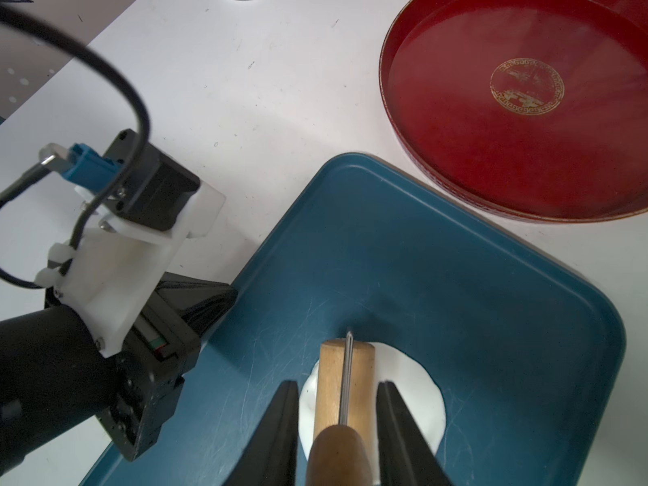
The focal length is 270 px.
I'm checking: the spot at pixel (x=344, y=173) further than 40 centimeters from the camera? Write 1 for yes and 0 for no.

0

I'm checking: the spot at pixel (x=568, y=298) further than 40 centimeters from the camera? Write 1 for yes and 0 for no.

0

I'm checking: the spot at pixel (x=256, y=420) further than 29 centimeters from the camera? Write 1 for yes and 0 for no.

0

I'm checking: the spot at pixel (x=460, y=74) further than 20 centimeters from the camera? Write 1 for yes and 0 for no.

1

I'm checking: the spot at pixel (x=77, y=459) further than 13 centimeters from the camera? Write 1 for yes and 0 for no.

1

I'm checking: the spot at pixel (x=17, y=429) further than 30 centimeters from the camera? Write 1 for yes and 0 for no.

0

